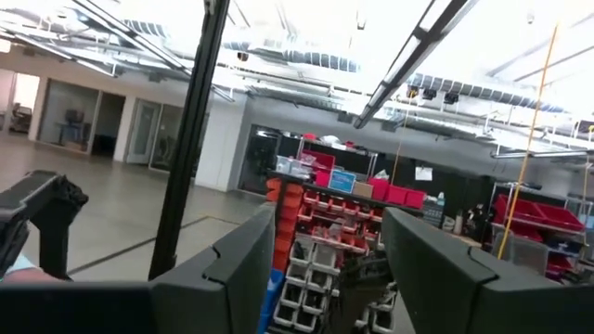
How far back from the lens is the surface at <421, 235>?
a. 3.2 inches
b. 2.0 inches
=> a
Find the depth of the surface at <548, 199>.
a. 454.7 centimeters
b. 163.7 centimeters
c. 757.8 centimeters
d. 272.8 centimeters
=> a
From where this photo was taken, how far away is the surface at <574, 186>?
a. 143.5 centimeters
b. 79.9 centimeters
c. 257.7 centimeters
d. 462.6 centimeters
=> d
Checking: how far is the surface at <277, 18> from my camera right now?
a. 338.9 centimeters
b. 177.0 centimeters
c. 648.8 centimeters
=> a
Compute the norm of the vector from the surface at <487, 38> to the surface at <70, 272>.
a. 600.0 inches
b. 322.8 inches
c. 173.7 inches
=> c
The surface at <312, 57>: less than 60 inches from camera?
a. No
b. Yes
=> a
